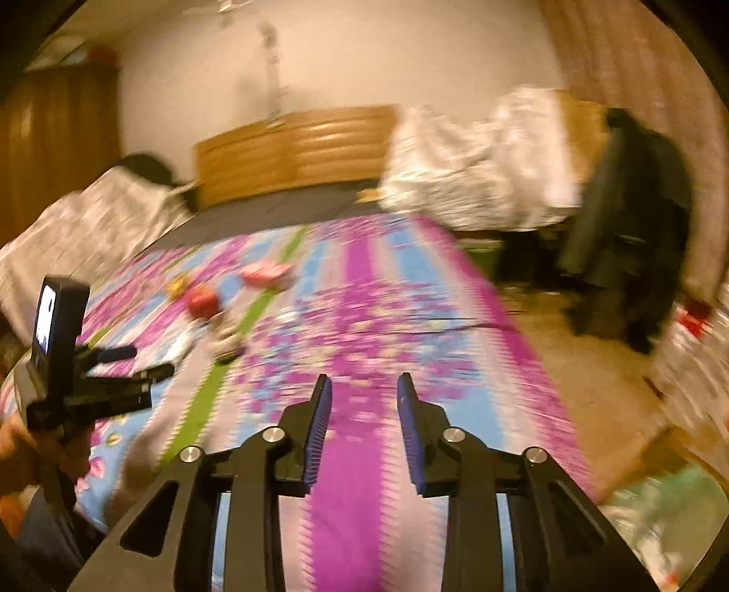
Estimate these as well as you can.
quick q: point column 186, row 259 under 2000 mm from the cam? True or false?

True.

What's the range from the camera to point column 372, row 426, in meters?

~0.268 m.

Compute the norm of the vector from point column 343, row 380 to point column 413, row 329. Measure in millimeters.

~128 mm.

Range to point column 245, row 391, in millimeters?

~321 mm.

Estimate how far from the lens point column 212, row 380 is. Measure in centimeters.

~34.1 cm.

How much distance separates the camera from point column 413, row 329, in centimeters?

~39.2 cm.

